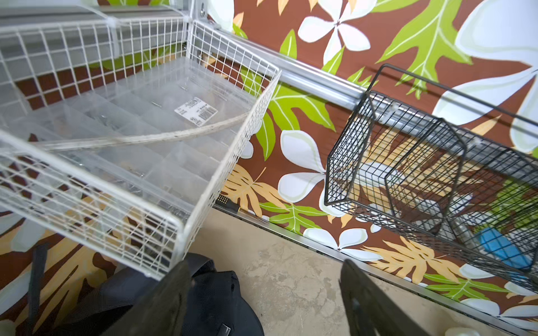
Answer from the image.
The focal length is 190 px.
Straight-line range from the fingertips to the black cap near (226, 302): 28.1 centimetres.
